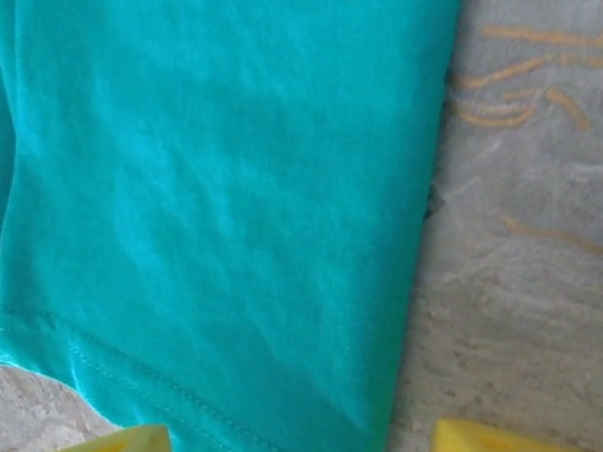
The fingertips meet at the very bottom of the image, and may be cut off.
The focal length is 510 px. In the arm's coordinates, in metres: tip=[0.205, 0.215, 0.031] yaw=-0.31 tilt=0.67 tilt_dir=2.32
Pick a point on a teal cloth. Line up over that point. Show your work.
Teal cloth: at (159, 148)
Spot straight below the gripper: (339, 416)
Offset right in the image ≈ -0.047 m
Offset up in the image ≈ 0.057 m
Image right, in the arm's axes = (cos(yaw), sin(yaw)) = (cos(-0.31), sin(-0.31)) = (0.952, -0.305)
Image up, in the arm's axes = (-sin(yaw), cos(yaw)) = (0.305, 0.952)
Move = offset right * image right + offset up * image up = -0.047 * (0.952, -0.305) + 0.057 * (0.305, 0.952) = (-0.027, 0.069) m
New position = tip + move = (0.205, 0.215) + (-0.027, 0.069) = (0.178, 0.284) m
Distance to move = sqrt((-0.027)^2 + 0.069^2) = 0.074 m
Lined up already (within 0.02 m)? 0.074 >= 0.02, so no
